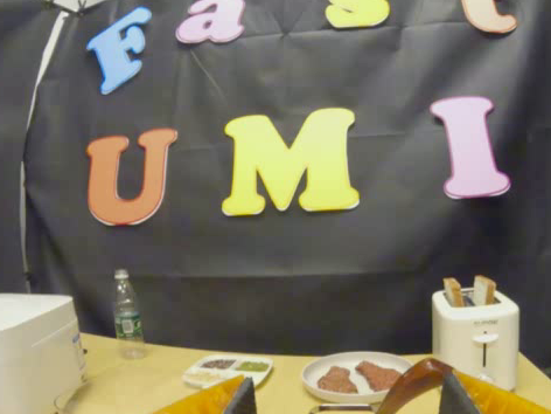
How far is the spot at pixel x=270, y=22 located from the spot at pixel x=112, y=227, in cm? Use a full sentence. The real-world distance between the spot at pixel x=270, y=22 and the spot at pixel x=112, y=227 is approximately 85.1 centimetres.
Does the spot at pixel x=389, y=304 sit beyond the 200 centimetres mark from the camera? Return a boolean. false
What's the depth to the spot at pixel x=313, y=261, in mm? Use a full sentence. In camera coordinates, the spot at pixel x=313, y=261 has a depth of 909 millimetres.
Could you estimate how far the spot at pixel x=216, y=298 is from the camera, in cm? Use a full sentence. The range from the camera to the spot at pixel x=216, y=298 is 95.9 centimetres.
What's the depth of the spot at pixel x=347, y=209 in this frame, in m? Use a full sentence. The spot at pixel x=347, y=209 appears at a camera distance of 0.911 metres.
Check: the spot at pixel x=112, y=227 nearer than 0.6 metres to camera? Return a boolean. false
